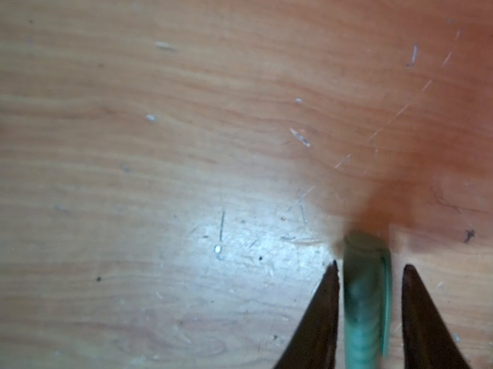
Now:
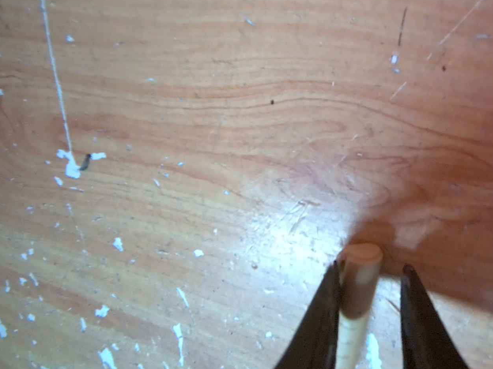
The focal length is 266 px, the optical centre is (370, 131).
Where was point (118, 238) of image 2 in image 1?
out of view
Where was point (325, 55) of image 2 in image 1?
[153, 242]
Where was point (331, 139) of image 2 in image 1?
[167, 307]
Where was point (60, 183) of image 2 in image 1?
out of view
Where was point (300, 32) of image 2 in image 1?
[124, 221]
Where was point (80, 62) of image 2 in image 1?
out of view
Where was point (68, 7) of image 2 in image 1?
out of view
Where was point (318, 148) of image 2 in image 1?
[155, 315]
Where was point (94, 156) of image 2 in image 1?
out of view
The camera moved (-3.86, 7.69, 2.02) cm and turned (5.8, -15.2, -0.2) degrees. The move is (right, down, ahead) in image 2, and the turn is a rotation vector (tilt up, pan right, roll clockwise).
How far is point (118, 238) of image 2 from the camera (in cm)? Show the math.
In image 1: out of view, so can't triangulate
Estimated depth ≈ 13.6 cm
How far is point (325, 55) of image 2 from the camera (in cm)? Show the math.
In image 1: (153, 242)
Lens distortion: small, but non-square pixels can throw off triangulation
Estimated depth ≈ 9.7 cm
